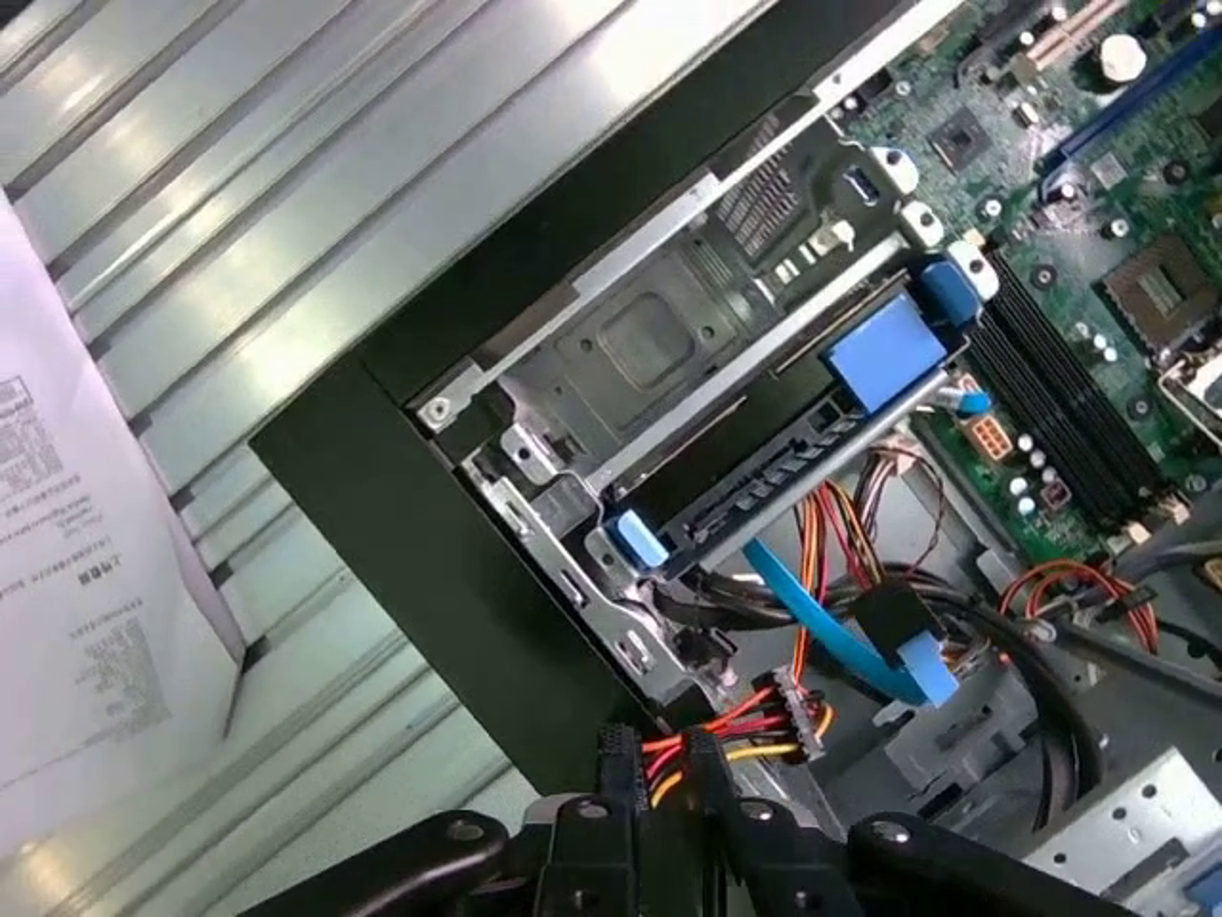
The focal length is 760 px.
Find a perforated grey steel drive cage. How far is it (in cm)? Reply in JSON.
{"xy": [650, 356], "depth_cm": 35.0}
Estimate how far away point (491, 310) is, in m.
0.18
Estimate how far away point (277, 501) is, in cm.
36.0
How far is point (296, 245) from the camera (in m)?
0.35
